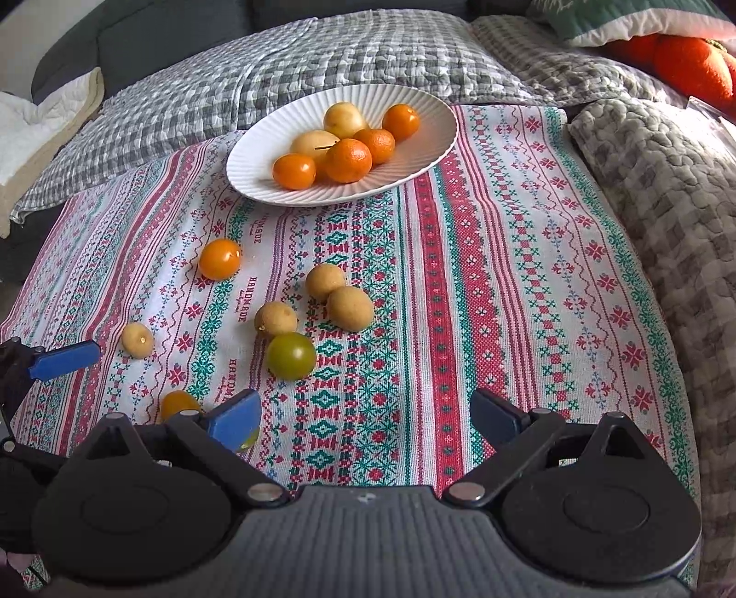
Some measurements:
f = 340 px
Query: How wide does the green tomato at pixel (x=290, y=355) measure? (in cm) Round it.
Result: Approximately 3 centimetres
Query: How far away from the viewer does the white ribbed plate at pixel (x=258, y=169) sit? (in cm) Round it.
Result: Approximately 28 centimetres
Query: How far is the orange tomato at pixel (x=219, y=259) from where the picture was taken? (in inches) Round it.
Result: Approximately 10 inches
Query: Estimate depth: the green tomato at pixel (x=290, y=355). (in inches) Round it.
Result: Approximately 7 inches
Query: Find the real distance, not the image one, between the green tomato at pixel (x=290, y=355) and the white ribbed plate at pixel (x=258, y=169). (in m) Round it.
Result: Approximately 0.19 metres
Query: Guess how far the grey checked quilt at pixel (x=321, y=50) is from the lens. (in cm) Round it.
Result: Approximately 38 centimetres
